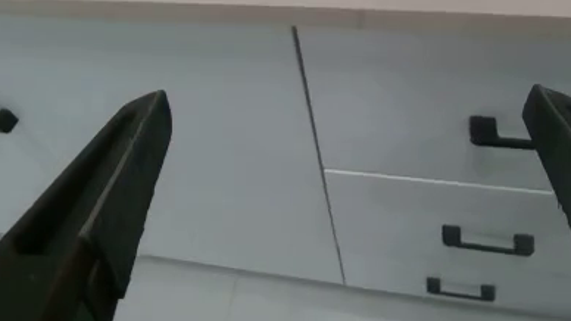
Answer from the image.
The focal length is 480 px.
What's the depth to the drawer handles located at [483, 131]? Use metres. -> 0.349
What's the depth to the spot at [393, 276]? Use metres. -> 0.725
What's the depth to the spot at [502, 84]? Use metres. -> 0.314
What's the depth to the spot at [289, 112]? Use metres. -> 0.392
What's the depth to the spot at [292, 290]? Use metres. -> 0.938
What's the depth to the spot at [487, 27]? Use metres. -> 0.257
